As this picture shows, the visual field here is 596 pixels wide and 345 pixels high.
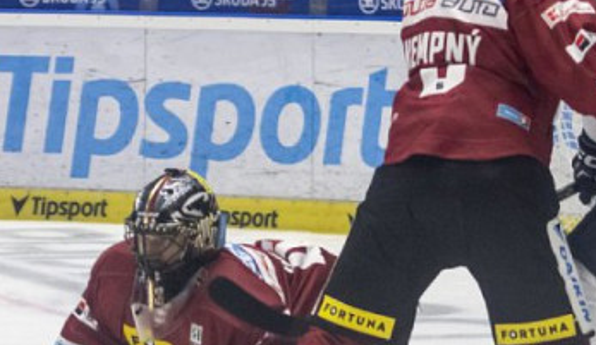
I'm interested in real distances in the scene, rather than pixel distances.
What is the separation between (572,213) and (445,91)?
212 inches

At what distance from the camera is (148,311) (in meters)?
9.01

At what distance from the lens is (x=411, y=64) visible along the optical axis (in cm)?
839

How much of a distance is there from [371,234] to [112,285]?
3.68 feet

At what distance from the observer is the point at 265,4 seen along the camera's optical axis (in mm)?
19769

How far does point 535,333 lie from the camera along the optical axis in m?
8.17

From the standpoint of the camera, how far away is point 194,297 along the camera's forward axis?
9.04m

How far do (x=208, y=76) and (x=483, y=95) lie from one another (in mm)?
11356

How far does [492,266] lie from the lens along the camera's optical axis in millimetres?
8176

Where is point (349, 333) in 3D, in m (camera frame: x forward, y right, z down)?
(8.28, 0.09, 0.28)

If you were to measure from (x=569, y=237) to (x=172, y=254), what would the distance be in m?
0.76

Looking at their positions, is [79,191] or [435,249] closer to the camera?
[435,249]

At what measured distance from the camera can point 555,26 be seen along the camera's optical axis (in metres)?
8.08

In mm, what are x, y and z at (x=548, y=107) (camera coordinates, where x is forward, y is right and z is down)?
(8478, 451, -118)

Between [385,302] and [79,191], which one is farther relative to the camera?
[79,191]

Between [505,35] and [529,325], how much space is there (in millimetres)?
506

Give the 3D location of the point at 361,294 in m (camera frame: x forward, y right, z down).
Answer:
(8.24, 0.11, 0.21)

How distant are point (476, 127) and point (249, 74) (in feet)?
37.2

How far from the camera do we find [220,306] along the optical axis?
900 centimetres

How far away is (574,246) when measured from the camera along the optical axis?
904 cm

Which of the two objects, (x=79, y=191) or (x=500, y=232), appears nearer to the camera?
(x=500, y=232)
